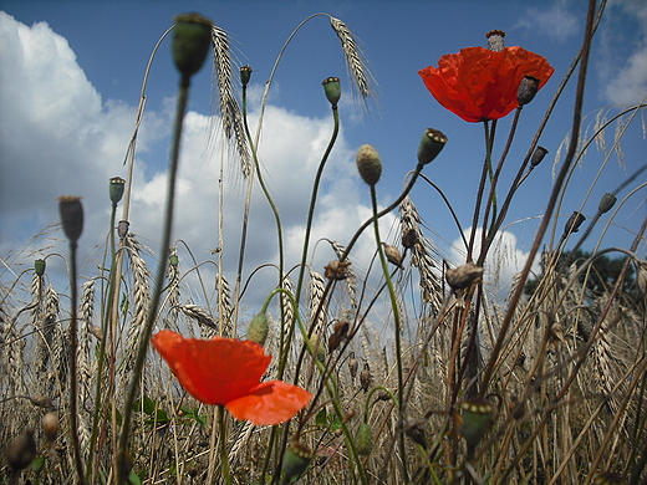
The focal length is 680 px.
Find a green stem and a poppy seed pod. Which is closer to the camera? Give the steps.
Green stem: at (396, 330), depth ≈ 28.0 cm
Poppy seed pod: at (190, 42), depth ≈ 18.8 cm
Depths: 18.8 < 28.0
Closer to the camera: poppy seed pod
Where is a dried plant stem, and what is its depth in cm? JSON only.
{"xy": [159, 281], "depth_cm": 17.7}
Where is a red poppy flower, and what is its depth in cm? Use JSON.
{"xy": [230, 377], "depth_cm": 26.1}
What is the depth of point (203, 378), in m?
0.26
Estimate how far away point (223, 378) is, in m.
0.26
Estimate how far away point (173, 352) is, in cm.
25.1
